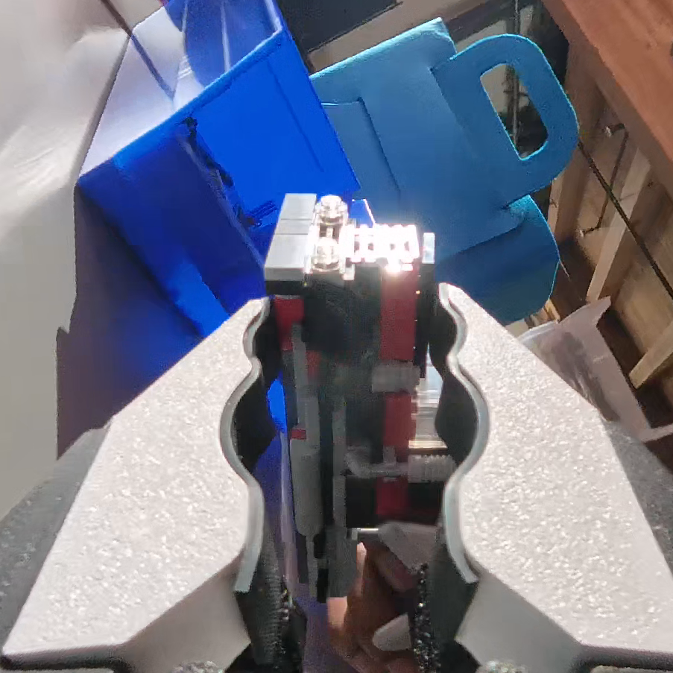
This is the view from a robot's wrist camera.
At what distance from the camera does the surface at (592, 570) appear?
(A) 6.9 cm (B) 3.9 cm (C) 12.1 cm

A

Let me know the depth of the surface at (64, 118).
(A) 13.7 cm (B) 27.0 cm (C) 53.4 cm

B

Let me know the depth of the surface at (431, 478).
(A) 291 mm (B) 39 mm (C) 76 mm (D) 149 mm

D

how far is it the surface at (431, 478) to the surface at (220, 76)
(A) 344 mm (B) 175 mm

B

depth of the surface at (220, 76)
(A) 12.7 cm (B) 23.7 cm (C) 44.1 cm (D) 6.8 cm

B

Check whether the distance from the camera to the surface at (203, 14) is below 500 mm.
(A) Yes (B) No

A

